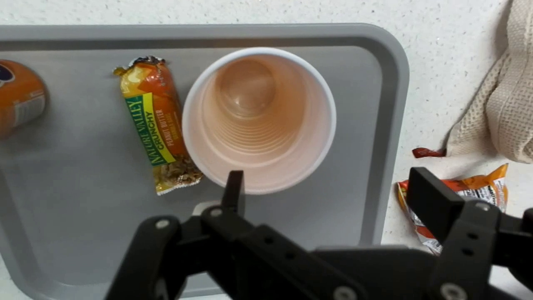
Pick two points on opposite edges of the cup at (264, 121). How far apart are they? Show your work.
Real span ≈ 9.0 cm
Endpoints: (183, 121), (335, 121)
Span in pixels = 335 - 183 = 152 px
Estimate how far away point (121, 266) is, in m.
0.090
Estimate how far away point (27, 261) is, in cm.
32.5
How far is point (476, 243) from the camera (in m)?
0.090
